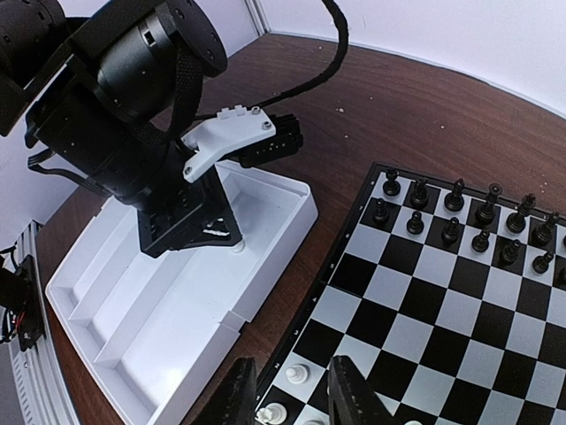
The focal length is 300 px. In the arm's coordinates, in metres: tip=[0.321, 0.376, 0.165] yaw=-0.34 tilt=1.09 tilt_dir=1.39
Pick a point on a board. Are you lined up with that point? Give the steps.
Board: pixel (453, 332)
Where the gripper would land, going straight down: (346, 389)
Offset right in the image ≈ 0.089 m
Offset up in the image ≈ 0.030 m
Image right, in the arm's axes = (cos(yaw), sin(yaw)) = (cos(-0.34), sin(-0.34)) = (0.943, -0.333)
Image up, in the arm's axes = (-sin(yaw), cos(yaw)) = (0.333, 0.943)
Move = offset right · image right + offset up · image up = 0.089 · (0.943, -0.333) + 0.030 · (0.333, 0.943) = (0.094, -0.001) m
New position = tip + move = (0.321, 0.376) + (0.094, -0.001) = (0.415, 0.375) m
Distance to move = √(0.094² + (-0.001)²) = 0.094 m
Lined up (within 0.02 m)? 0.094 ≥ 0.02, so no
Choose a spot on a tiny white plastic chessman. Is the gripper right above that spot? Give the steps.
Tiny white plastic chessman: pixel (297, 374)
Where the gripper would land, going straight down: (346, 389)
Offset right in the image ≈ -0.033 m
Offset up in the image ≈ 0.014 m
Image right, in the arm's axes = (cos(yaw), sin(yaw)) = (cos(-0.34), sin(-0.34)) = (0.943, -0.333)
Image up, in the arm's axes = (-sin(yaw), cos(yaw)) = (0.333, 0.943)
Move = offset right · image right + offset up · image up = -0.033 · (0.943, -0.333) + 0.014 · (0.333, 0.943) = (-0.026, 0.024) m
New position = tip + move = (0.321, 0.376) + (-0.026, 0.024) = (0.295, 0.400) m
Distance to move = √((-0.026)² + 0.024²) = 0.035 m
Lined up (within 0.02 m)? 0.035 ≥ 0.02, so no
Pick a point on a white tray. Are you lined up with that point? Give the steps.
White tray: pixel (152, 325)
Where the gripper would land, going straight down: (346, 389)
Offset right in the image ≈ -0.199 m
Offset up in the image ≈ 0.063 m
Image right, in the arm's axes = (cos(yaw), sin(yaw)) = (cos(-0.34), sin(-0.34)) = (0.943, -0.333)
Image up, in the arm's axes = (-sin(yaw), cos(yaw)) = (0.333, 0.943)
Move = offset right · image right + offset up · image up = -0.199 · (0.943, -0.333) + 0.063 · (0.333, 0.943) = (-0.167, 0.126) m
New position = tip + move = (0.321, 0.376) + (-0.167, 0.126) = (0.154, 0.502) m
Distance to move = √((-0.167)² + 0.126²) = 0.209 m
Lined up (within 0.02 m)? 0.209 ≥ 0.02, so no
